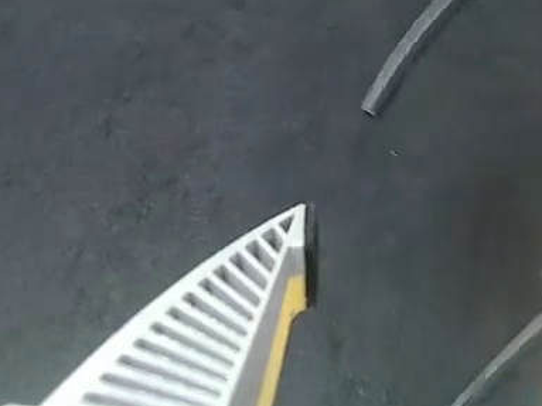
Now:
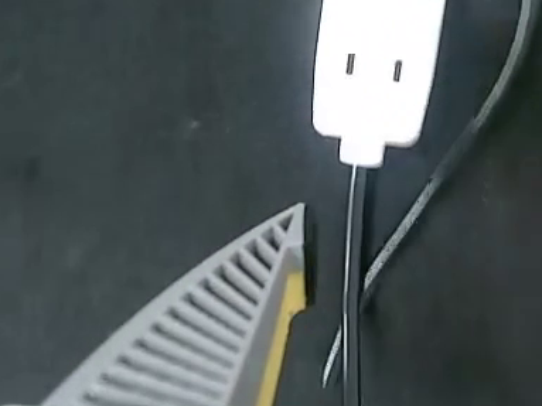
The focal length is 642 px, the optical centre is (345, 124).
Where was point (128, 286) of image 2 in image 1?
[220, 5]
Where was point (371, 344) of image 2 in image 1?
[417, 85]
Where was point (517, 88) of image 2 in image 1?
out of view
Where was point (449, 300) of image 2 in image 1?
[490, 55]
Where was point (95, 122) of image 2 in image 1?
out of view
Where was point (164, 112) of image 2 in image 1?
out of view
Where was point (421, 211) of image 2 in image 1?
out of view
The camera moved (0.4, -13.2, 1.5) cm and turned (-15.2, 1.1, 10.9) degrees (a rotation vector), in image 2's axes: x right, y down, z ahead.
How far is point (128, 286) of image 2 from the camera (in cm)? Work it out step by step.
Same point in image 1: (220, 5)
Lens distortion: small
With the camera's turn undone = (220, 5) rotated by (15.2, -1.1, -10.9) degrees = (157, -154)
Disparity in y = -154 - 286 = -440 px
Pixels from centre = -154 - 124 = -278 px
Depth = (focal length * move down - pixels from centre * move ahead) / disparity = (642 * (-13.2) - (-278) * 1.5) / (-440) = (-8474.4 - (-417)) / (-440) = -8057.4 / (-440) = 18.3 cm
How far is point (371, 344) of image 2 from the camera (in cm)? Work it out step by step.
Same point in image 1: (417, 85)
Lens distortion: small
With the camera's turn undone = (417, 85) rotated by (15.2, -1.1, -10.9) degrees = (382, -105)
Disparity in y = -105 - 344 = -449 px
Pixels from centre = -105 - 124 = -229 px
Depth = (focal length * move down - pixels from centre * move ahead) / disparity = (642 * (-13.2) - (-229) * 1.5) / (-449) = (-8474.4 - (-343.5)) / (-449) = -8130.9 / (-449) = 18.1 cm
